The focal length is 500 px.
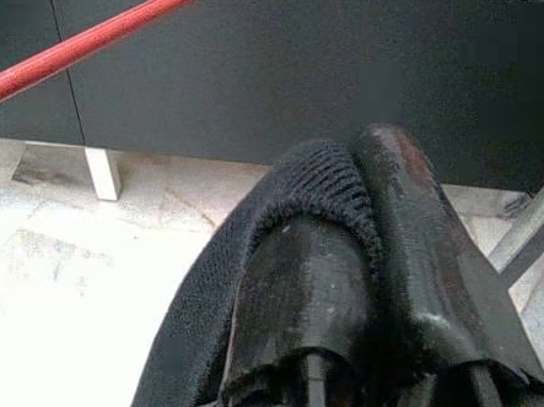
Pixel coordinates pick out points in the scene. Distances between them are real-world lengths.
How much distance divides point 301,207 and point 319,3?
56.7cm

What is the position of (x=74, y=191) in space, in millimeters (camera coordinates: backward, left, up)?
(-1017, 399, 24)

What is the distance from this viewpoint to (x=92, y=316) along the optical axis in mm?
843

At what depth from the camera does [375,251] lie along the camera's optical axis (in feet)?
0.208

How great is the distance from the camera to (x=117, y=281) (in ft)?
2.924

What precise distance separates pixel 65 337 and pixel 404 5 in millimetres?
706

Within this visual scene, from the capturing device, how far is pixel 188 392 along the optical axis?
0.293 feet

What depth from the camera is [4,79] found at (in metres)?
0.180

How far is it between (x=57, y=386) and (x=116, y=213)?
0.342 meters

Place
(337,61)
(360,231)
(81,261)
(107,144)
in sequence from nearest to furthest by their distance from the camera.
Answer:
(360,231) < (337,61) < (107,144) < (81,261)

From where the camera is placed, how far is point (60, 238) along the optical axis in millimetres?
941

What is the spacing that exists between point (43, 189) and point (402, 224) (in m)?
1.065

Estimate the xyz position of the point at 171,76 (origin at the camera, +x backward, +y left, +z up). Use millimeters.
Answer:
(-666, 134, 170)

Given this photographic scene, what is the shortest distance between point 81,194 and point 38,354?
1.108 feet

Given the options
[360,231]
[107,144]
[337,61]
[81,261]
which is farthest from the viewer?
[81,261]

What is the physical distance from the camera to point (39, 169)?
1050mm

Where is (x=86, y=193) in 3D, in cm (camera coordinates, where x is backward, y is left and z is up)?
(-101.7, 37.4, 2.1)

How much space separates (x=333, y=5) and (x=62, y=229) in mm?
663

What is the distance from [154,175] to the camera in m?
1.064

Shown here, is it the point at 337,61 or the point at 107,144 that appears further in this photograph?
the point at 107,144

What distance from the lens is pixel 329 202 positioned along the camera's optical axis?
66mm

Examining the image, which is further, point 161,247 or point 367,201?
point 161,247

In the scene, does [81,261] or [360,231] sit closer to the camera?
[360,231]
